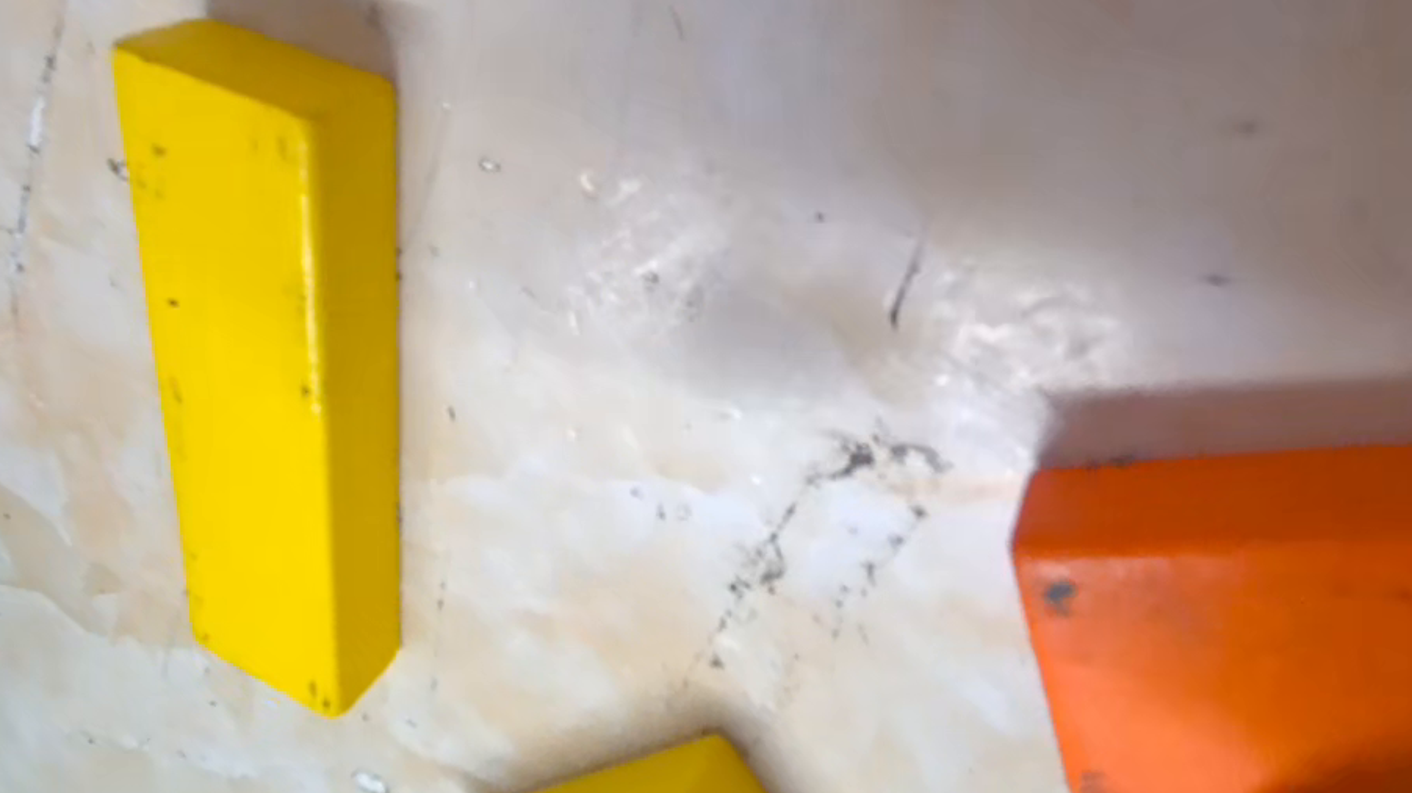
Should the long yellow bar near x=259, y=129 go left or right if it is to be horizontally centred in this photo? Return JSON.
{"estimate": "right"}
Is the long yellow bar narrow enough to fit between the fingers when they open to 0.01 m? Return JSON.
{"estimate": false}
